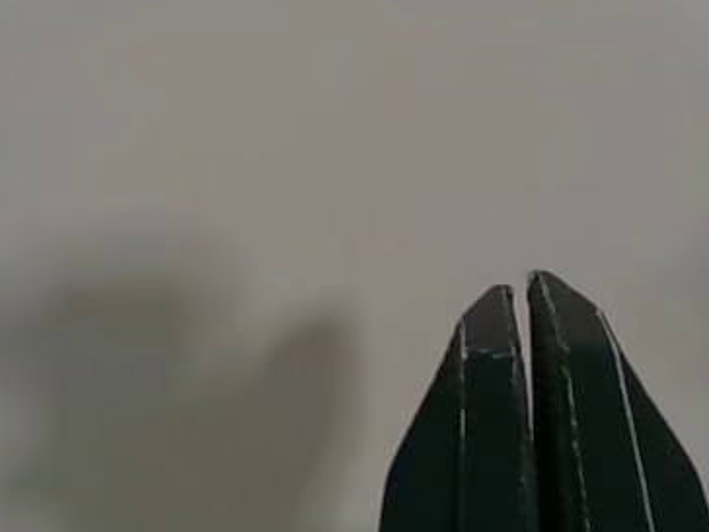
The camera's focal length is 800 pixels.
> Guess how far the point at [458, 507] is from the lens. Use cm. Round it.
7cm
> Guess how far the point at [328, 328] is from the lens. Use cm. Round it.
21cm
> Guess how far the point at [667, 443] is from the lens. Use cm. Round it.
7cm
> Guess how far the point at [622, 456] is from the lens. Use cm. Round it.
7cm
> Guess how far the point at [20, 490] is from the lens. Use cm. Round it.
22cm
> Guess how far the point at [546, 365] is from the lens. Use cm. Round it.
8cm
